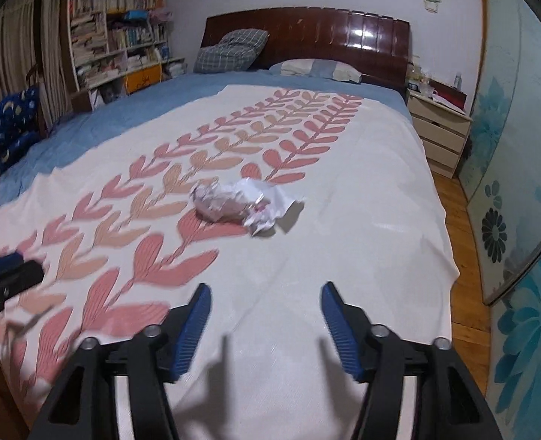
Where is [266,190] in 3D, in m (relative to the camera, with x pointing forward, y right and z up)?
(0.266, -0.005, 0.034)

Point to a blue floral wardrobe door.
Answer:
[520,197]

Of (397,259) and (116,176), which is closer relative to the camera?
(397,259)

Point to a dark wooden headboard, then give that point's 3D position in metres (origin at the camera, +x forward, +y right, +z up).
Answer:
[321, 36], at (1.316, 0.393, 1.394)

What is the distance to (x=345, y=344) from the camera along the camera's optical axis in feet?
0.252

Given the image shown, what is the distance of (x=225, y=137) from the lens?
19.10 inches

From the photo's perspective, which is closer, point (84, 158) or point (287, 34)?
point (84, 158)

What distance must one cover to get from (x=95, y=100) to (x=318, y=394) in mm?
2203

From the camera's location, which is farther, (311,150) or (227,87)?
(227,87)

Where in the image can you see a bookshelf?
(115, 32)

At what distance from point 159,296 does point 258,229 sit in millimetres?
117

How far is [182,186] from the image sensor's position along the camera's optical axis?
1.095 ft

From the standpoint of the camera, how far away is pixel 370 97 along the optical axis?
0.915m

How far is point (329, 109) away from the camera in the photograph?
66.2 cm

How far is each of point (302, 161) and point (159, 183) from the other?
9.68 inches

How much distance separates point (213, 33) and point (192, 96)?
4.821 ft

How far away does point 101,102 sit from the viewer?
54.30 inches

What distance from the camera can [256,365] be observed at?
0.134m

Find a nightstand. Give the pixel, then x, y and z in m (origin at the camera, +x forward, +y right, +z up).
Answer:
(439,130), at (1.165, 1.139, 0.616)

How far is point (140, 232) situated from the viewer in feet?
0.828

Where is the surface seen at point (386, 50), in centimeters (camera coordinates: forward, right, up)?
(117.3, 83.6, 122.7)
